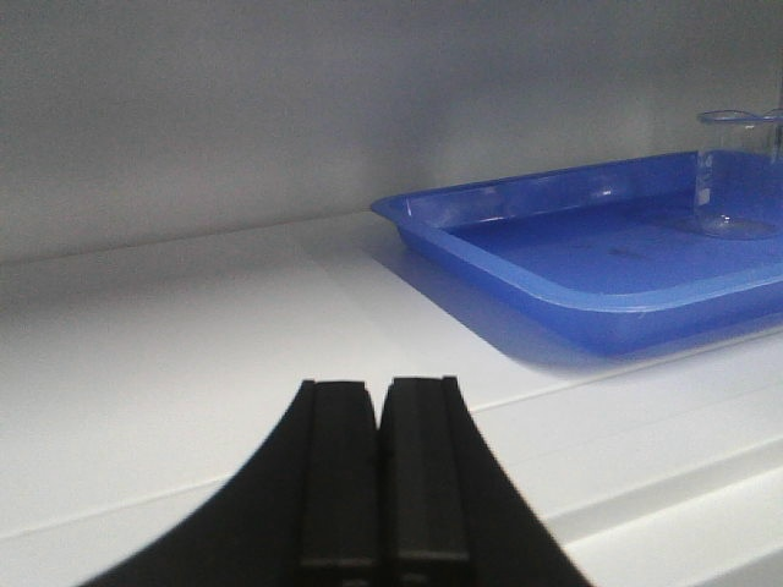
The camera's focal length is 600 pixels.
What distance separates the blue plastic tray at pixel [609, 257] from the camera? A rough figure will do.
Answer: The camera is 15 in from the blue plastic tray at pixel [609, 257].
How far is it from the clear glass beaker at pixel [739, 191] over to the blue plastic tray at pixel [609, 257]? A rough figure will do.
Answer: Best guess: 4 in.
